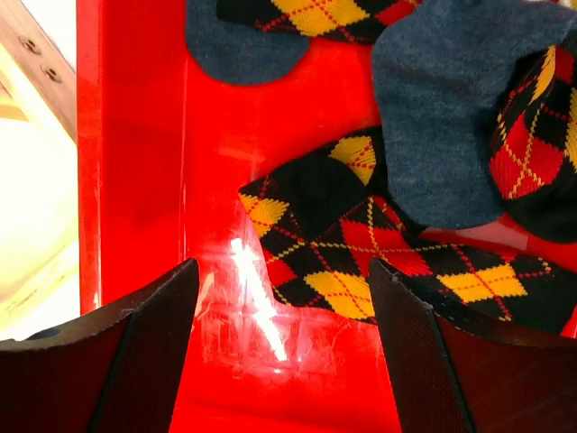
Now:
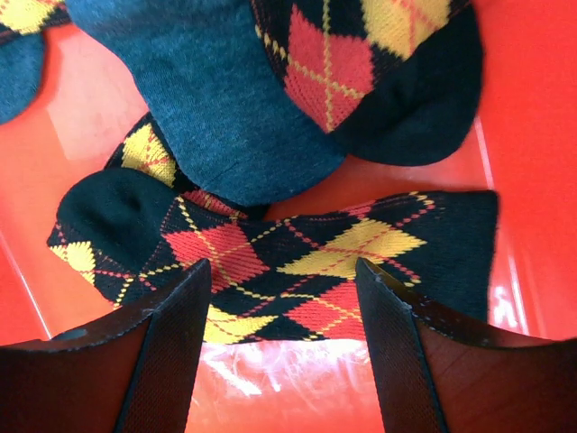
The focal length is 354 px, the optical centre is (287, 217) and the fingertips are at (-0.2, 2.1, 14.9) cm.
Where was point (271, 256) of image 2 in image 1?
[435, 265]
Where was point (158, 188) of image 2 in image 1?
[357, 185]
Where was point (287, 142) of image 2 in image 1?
[465, 191]
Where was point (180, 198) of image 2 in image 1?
[372, 198]
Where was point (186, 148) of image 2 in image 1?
[399, 167]
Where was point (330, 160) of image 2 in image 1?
[490, 215]
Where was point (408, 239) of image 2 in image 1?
[518, 288]
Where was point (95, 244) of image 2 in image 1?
[292, 206]
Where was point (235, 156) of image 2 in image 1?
[431, 187]
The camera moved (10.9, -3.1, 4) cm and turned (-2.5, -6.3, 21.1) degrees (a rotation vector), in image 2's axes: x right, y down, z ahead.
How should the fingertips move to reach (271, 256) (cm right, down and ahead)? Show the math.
In image 1: (435, 265)
Lens distortion: small
Corrected for the turn = (435, 265) rotated by (2.5, 6.3, -21.1) degrees = (487, 185)
Parallax in x = 487 - 271 = 216 px
Pixels from centre = 487 - 287 = 200 px
Depth = (focal length × move right - pixels from centre × move ahead) / parallax = (354 × 10.9 - 200 × 4) / 216 = (3858.6 - 800) / 216 = 3058.6 / 216 = 14.2 cm
Right of the camera = (x - centre x) × depth / focal length = (271 - 287) × 14.2 / 354 = -0.6 cm
Down from the camera = (y - centre y) × depth / focal length = (256 - 217) × 14.2 / 354 = 1.6 cm
Offset = (right, down, depth) - fingertips = (-0.6, 1.6, 14.2) - (-0.2, 2.1, 14.9) = (-0.4, -0.5, -0.7) cm
Would closing now pinch that exact spot? yes
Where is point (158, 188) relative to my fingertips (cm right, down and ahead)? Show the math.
In image 1: (357, 185)
Lens distortion: small
Corrected for the turn = (357, 185) rotated by (2.5, 6.3, -21.1) degrees = (378, 138)
Parallax in x = 378 - 158 = 220 px
Pixels from centre = 378 - 287 = 91 px
Depth = (focal length × move right - pixels from centre × move ahead) / parallax = (354 × 10.9 - 91 × 4) / 220 = (3858.6 - 364) / 220 = 3494.6 / 220 = 15.9 cm
Right of the camera = (x - centre x) × depth / focal length = (158 - 287) × 15.9 / 354 = -5.8 cm
Down from the camera = (y - centre y) × depth / focal length = (188 - 217) × 15.9 / 354 = -1.3 cm
Offset = (right, down, depth) - fingertips = (-5.8, -1.3, 15.9) - (-0.2, 2.1, 14.9) = (-5.6, -3.4, 1.0) cm
Would closing now pinch that exact spot? no
